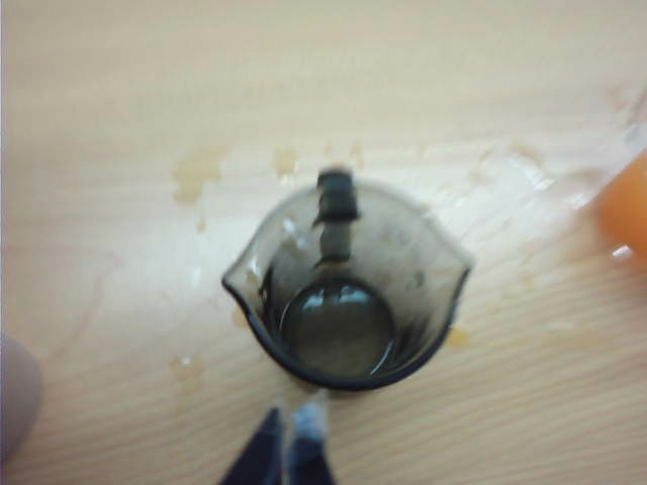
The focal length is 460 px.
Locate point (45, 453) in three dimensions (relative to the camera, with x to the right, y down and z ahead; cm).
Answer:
(-9.9, 7.3, 15.9)

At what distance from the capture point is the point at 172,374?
0.171 metres

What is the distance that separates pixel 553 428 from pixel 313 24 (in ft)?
0.712

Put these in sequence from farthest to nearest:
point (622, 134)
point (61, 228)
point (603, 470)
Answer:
point (622, 134)
point (61, 228)
point (603, 470)

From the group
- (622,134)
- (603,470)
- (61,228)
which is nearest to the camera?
(603,470)

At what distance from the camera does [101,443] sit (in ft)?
0.530

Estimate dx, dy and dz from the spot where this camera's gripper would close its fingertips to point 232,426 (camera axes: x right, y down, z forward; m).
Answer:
(-0.027, 0.028, 0.070)

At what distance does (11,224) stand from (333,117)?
14.6cm

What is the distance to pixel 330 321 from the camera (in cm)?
18.1

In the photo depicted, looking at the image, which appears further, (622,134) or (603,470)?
(622,134)

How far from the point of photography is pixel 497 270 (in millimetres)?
193

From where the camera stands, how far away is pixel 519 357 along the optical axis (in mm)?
180

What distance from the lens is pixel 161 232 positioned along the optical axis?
0.633 feet

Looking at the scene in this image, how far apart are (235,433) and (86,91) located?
17.1 cm

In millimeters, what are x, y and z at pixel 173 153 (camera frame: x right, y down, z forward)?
(-72, -41, 208)

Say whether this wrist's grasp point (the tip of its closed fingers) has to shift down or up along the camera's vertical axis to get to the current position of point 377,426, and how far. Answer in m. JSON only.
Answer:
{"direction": "down", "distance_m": 0.029}

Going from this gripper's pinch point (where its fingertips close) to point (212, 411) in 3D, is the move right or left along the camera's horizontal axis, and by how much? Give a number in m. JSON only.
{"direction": "left", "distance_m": 0.034}

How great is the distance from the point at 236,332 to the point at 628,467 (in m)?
0.152

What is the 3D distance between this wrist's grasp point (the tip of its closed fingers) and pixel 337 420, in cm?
7.8

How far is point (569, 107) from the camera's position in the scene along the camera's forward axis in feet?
0.749

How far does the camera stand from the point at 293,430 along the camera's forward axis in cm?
16.6

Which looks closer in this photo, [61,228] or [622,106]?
[61,228]

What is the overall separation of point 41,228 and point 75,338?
5.1cm

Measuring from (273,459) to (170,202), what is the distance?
0.143m

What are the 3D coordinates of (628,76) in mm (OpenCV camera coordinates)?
(154, -87, 238)

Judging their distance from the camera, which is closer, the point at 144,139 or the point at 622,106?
the point at 144,139

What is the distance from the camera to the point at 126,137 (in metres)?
0.210
